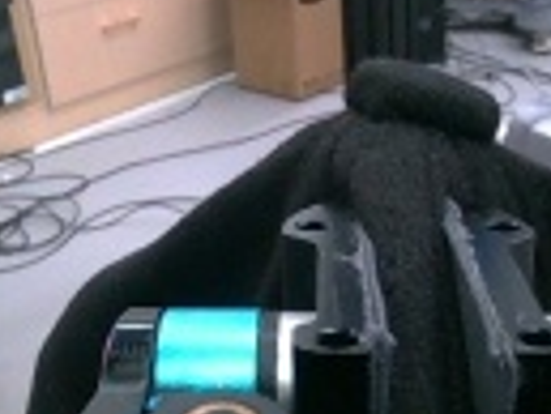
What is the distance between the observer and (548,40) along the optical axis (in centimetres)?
342.0

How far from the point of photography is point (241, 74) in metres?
3.194

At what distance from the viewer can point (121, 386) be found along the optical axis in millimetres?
83

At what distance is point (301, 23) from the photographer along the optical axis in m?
2.948

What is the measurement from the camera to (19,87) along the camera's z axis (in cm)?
276.0

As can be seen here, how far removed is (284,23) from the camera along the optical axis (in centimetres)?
295.6

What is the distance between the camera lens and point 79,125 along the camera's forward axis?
2.933m

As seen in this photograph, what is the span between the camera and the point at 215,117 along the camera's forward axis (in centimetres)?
297.1
